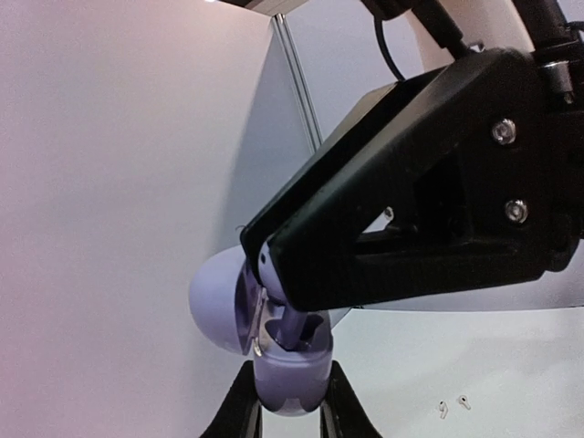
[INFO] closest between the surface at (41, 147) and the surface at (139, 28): The surface at (41, 147).
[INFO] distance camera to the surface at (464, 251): 6.8 cm.
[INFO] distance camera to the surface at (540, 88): 6.0 cm.
